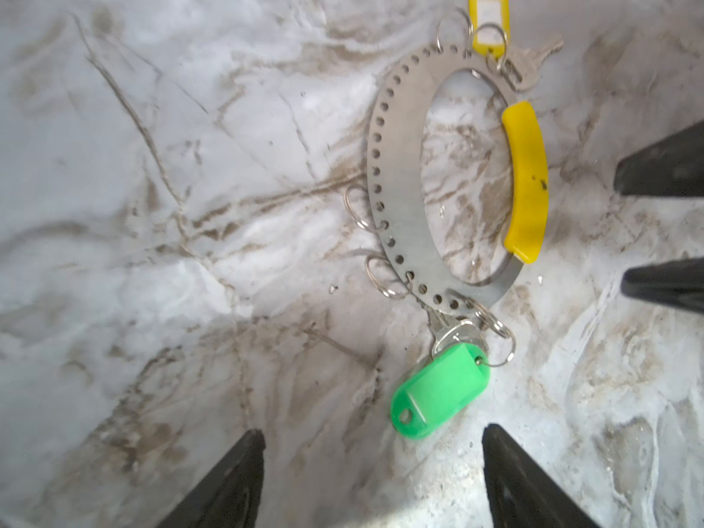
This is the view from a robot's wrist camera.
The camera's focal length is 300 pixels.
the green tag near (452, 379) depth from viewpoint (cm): 12.7
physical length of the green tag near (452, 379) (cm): 5.0
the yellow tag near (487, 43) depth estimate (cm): 16.8
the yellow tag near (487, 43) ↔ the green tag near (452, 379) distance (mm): 173
